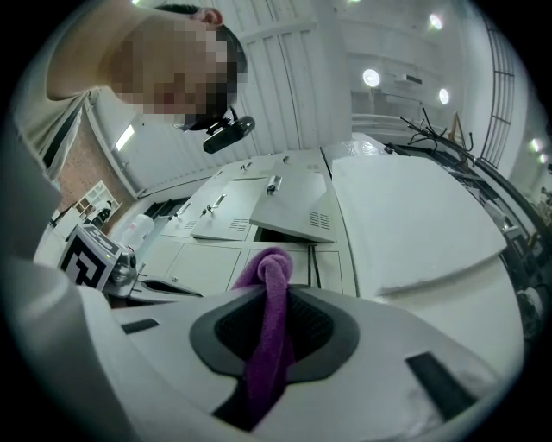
Which of pixel (385, 287) and pixel (367, 220) is at the greater distance from the camera?
pixel (367, 220)

Which has the larger distance to the camera, pixel (283, 284) or pixel (319, 240)?
pixel (319, 240)

Depth of pixel (255, 249) from the viewer (mm)?
397 millimetres

